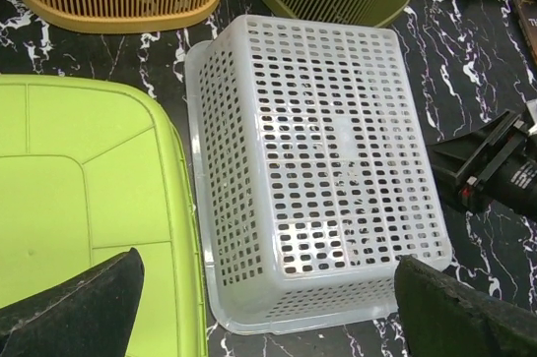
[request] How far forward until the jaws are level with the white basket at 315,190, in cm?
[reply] Only counting the approach direction, the white basket at 315,190 is forward of the fingertip plane by 18.3 centimetres.
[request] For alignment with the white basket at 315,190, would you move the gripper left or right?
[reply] With respect to the fingers, the white basket at 315,190 is located on the right.
